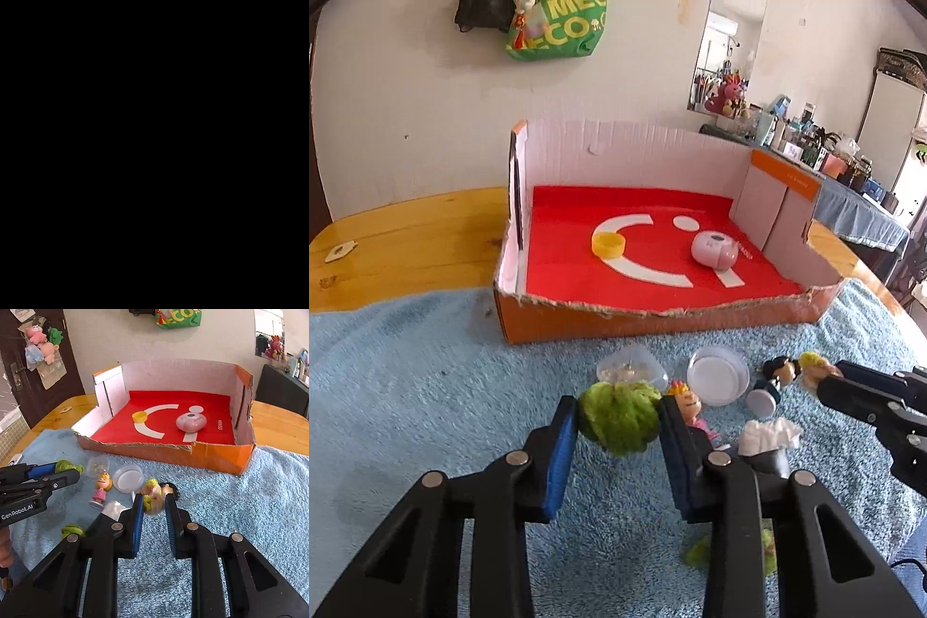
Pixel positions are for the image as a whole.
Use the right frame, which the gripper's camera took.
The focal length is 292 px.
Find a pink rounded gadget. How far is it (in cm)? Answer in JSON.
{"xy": [713, 248], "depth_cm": 25.1}
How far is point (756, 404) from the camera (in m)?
0.16
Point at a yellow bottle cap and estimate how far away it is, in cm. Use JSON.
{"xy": [609, 245], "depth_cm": 26.3}
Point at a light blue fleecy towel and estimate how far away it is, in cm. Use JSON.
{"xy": [416, 404], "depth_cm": 14.2}
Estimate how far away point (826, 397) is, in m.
0.13
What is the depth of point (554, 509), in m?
0.07
